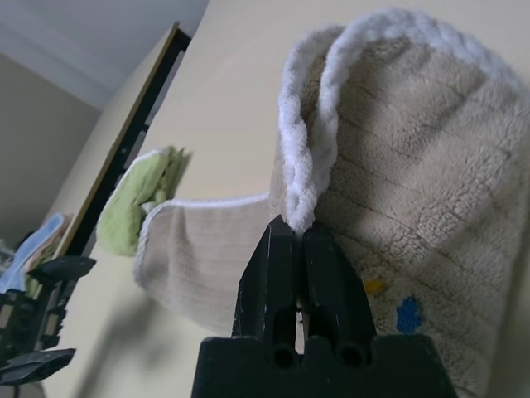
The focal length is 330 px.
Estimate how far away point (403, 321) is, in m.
0.114
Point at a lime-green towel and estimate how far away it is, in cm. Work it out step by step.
Location: (144, 186)
Edges: (107, 251), (170, 146)
Apparent size = √((170 − 107)² + (251 − 146)²) = 122 px
Physical size ≈ 17.8 cm
Distance from the camera = focal length × physical size / apparent size = 330 × 17.8 / 122 = 48.1 cm
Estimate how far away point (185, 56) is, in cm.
91.0
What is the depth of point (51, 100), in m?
2.270
